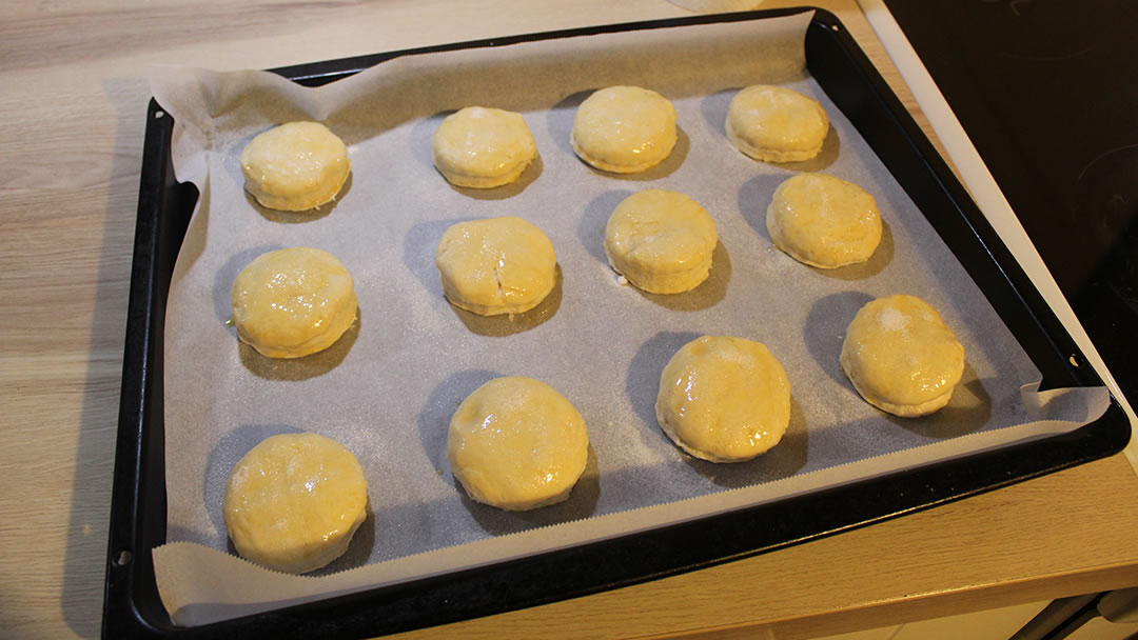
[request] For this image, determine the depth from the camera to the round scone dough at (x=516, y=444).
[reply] Relative to the camera, the round scone dough at (x=516, y=444) sits at a depth of 38.4 cm.
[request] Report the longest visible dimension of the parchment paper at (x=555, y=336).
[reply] From one end to the other, the parchment paper at (x=555, y=336) is roughly 43.3 cm.
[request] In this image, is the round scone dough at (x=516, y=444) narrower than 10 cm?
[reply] Yes
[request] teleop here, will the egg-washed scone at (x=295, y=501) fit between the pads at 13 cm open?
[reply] Yes
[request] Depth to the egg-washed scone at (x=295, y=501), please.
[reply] The distance between the lens and the egg-washed scone at (x=295, y=501) is 36.7 cm.
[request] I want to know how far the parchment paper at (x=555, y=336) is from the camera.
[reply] The parchment paper at (x=555, y=336) is at a depth of 43.3 cm.
